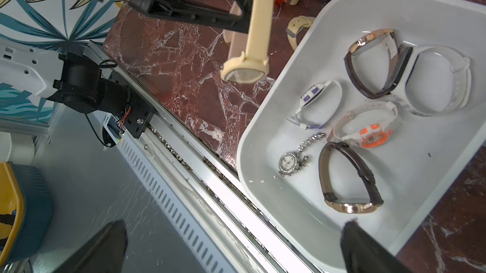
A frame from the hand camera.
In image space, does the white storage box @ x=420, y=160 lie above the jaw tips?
yes
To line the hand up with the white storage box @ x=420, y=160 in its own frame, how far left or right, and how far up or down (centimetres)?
19.0 centimetres to the right / 5.7 centimetres down
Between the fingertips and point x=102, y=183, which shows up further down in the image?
the fingertips
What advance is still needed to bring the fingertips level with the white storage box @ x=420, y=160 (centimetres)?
about 11.5 centimetres
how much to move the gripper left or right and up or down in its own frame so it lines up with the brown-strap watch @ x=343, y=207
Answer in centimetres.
11.2 centimetres to the right / 9.3 centimetres down
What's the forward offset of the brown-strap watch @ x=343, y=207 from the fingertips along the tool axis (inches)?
about 3.6 inches
